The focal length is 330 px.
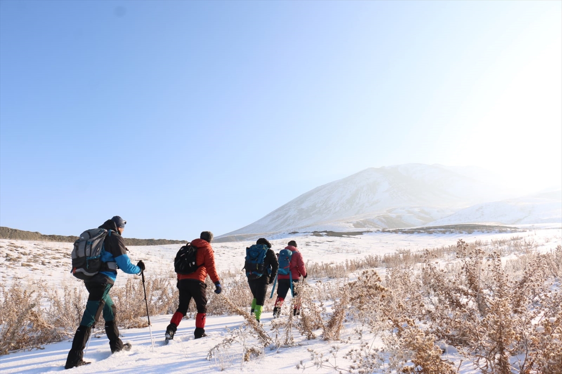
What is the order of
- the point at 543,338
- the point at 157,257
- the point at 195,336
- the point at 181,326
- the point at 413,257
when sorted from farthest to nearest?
the point at 157,257
the point at 413,257
the point at 181,326
the point at 195,336
the point at 543,338

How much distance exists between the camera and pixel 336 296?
301 inches

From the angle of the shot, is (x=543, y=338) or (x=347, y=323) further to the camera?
(x=347, y=323)

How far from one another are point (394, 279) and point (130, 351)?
4.65 meters

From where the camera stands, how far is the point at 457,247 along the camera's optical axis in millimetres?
4496

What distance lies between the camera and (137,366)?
149 inches

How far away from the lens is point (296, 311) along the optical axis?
607 cm

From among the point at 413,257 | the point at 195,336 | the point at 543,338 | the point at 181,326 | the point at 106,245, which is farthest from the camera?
the point at 413,257

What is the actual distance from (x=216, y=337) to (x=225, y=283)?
618 centimetres

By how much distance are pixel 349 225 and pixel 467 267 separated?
73.1 meters

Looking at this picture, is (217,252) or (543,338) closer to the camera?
(543,338)

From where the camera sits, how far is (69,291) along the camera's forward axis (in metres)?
5.55

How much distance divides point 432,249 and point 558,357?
19.9 m

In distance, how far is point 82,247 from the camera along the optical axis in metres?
3.99

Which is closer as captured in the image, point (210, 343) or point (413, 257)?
point (210, 343)

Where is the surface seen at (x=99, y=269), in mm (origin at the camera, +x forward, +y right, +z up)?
(4102, -2277, -1035)

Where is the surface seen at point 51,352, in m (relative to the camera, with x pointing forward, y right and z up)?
(4.67, -3.27, -2.36)

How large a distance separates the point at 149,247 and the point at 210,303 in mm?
16625

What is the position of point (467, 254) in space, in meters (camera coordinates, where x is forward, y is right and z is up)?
(4.30, 2.45, -0.89)

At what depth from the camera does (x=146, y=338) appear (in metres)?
5.12

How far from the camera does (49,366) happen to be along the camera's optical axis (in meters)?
3.97

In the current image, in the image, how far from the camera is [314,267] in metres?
13.4

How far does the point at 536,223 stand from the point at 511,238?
178 ft
